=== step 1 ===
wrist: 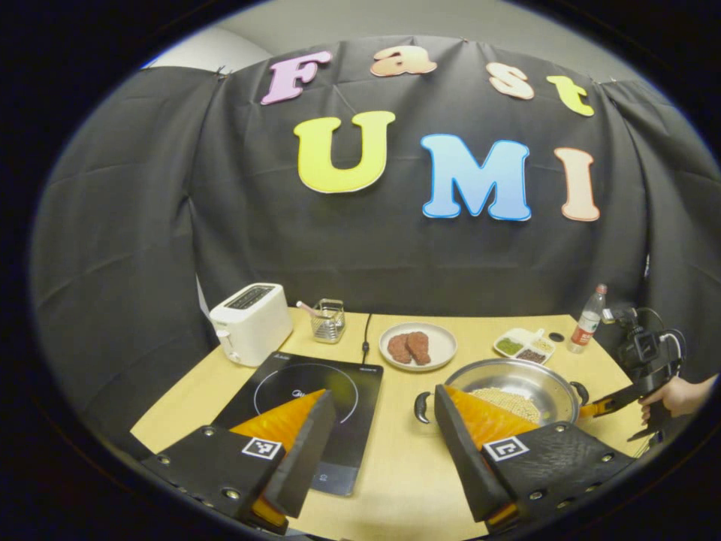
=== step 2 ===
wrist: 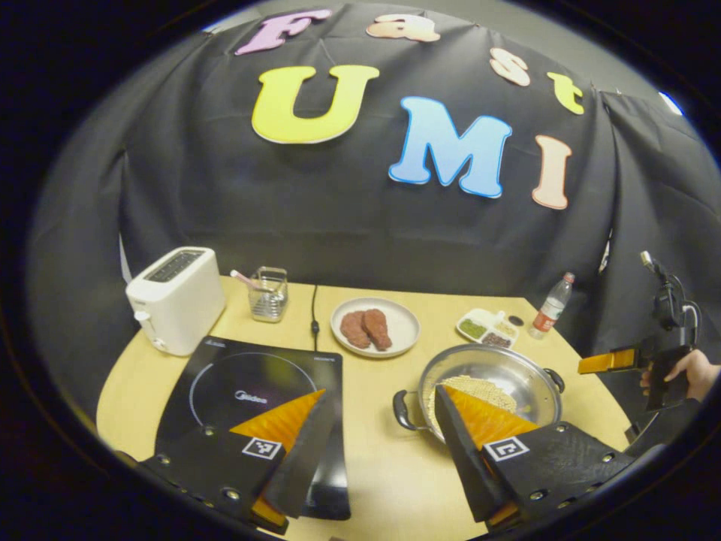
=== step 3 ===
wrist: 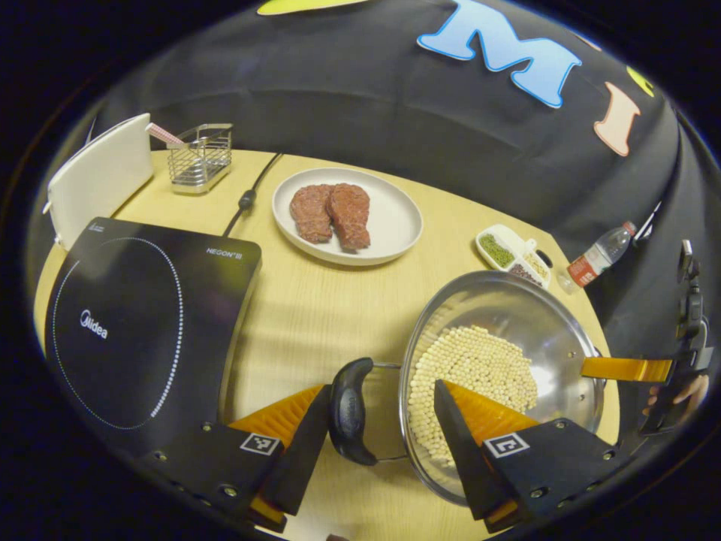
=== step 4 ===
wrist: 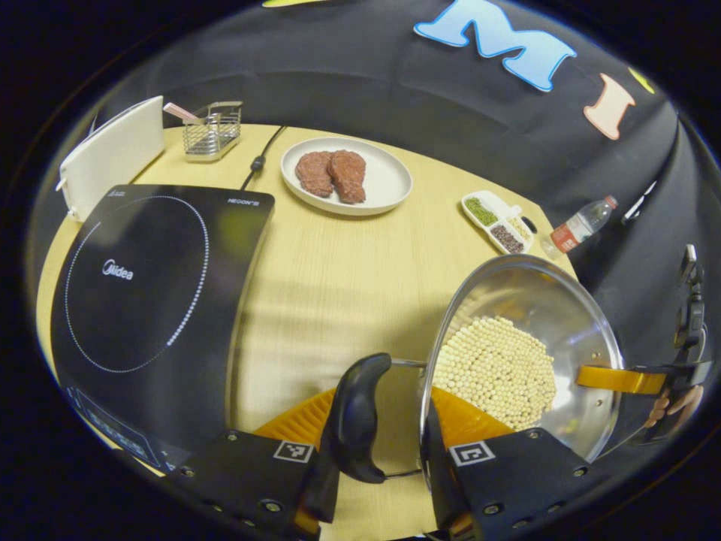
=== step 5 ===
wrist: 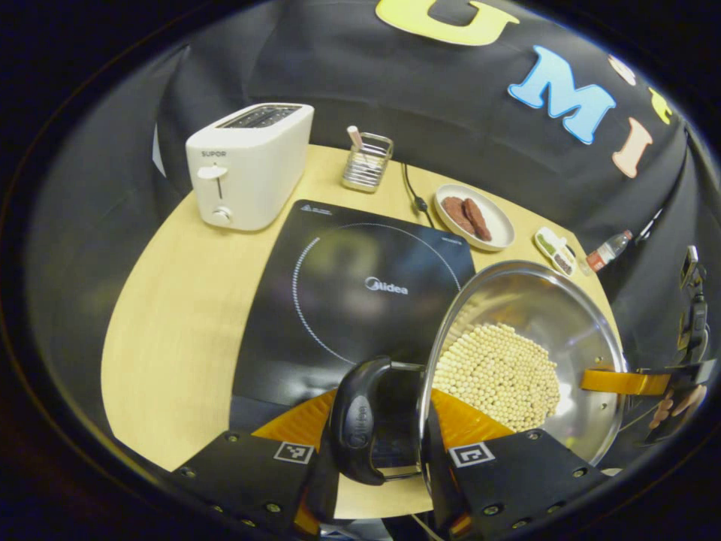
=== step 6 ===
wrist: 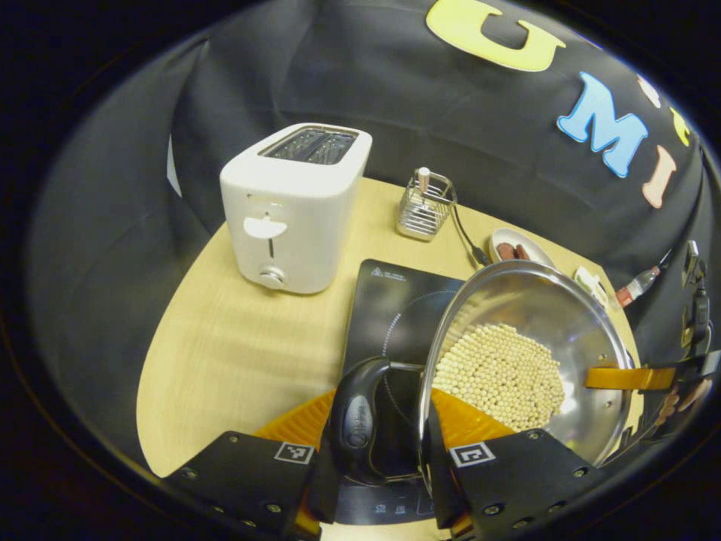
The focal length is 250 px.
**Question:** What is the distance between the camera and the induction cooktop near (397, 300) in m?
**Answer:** 0.264 m.

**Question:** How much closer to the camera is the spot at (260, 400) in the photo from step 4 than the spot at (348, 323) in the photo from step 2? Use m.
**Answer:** 0.390 m.

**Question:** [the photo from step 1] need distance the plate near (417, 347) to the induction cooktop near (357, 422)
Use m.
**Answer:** 0.312 m.

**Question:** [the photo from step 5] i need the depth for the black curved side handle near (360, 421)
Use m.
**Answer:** 0.088 m.

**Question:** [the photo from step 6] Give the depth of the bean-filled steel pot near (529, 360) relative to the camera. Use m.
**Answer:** 0.191 m.

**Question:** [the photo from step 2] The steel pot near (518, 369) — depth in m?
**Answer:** 0.378 m.

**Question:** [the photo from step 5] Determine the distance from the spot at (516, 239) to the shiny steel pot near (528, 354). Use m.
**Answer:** 0.448 m.

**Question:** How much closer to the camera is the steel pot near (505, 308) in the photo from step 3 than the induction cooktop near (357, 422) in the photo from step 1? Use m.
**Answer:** 0.099 m.

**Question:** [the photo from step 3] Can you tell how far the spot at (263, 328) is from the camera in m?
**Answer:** 0.208 m.

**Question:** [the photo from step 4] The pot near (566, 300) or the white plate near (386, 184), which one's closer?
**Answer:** The pot.

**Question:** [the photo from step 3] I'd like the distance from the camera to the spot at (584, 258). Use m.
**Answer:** 0.350 m.

